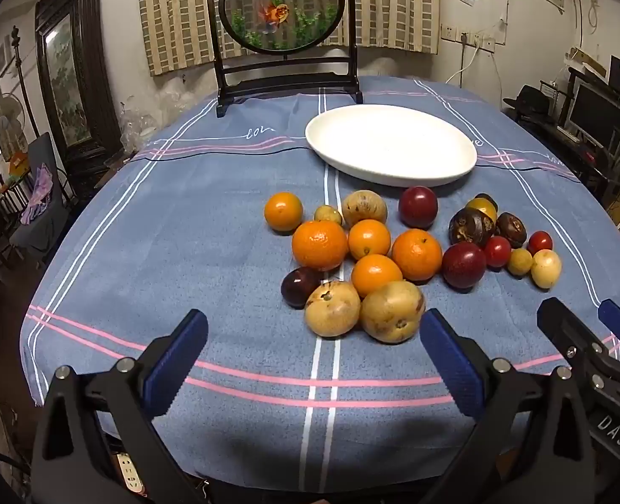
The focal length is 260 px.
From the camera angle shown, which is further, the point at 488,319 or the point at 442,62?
the point at 442,62

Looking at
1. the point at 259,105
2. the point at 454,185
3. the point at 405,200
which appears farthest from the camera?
the point at 259,105

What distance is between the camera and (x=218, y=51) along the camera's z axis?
1.546 ft

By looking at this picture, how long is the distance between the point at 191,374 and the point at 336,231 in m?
0.15

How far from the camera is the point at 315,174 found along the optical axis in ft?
1.05

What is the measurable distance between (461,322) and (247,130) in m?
0.45

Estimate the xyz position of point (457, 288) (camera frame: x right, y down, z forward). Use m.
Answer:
(0.128, 0.033, 0.198)

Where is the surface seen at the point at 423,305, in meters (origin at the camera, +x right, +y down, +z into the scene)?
(0.073, 0.035, 0.155)

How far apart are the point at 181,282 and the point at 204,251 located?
0.134 feet

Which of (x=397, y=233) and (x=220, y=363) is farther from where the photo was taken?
(x=397, y=233)

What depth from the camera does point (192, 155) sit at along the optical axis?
14.98 inches

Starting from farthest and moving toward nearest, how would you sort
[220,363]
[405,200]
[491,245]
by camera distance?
[405,200] > [491,245] > [220,363]

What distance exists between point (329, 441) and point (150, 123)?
5.541 ft

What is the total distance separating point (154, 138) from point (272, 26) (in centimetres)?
38.3

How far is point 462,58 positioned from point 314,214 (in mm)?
1374

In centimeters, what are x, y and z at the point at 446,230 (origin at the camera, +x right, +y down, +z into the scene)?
(14.2, -2.1, 24.5)

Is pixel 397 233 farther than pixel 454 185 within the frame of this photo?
No

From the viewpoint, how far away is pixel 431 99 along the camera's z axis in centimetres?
52.0

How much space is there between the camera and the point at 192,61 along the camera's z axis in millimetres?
925

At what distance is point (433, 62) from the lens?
0.93 m

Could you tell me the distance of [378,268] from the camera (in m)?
0.18

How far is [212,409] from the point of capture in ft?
0.45

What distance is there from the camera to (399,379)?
145mm
